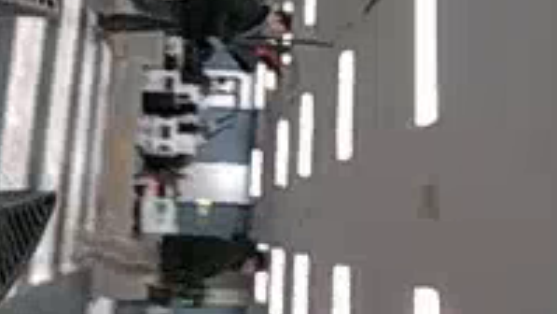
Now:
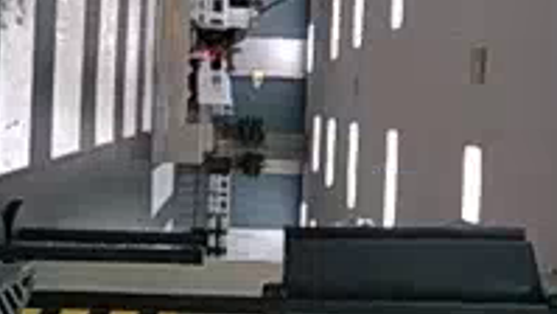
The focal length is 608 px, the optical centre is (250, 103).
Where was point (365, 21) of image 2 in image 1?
[313, 151]
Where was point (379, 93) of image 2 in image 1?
[328, 226]
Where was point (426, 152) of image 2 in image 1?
[379, 291]
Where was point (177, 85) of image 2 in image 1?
[121, 213]
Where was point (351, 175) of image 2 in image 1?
[299, 309]
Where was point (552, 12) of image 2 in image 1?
[499, 156]
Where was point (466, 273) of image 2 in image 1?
out of view
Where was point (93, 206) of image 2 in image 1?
out of view
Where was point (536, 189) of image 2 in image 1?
out of view
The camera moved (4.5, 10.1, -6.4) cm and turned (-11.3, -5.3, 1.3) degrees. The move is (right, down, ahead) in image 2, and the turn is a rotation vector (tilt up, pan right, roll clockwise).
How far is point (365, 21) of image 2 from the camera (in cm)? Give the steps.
Match in image 1: (313, 151)
Lens distortion: small
With the camera's turn undone = (313, 151) rotated by (11.3, 5.3, -1.3) degrees = (371, 28)
Parallax in y = 28 - 21 = 7 px, too small to triangulate
Estimated depth: about 736.3 cm
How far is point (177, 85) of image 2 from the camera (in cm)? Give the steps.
Match in image 1: (121, 213)
Lens distortion: small
With the camera's turn undone = (121, 213) rotated by (11.3, 5.3, -1.3) degrees = (182, 93)
Parallax in y = 93 - 85 = 8 px, too small to triangulate
Estimated depth: about 626.1 cm
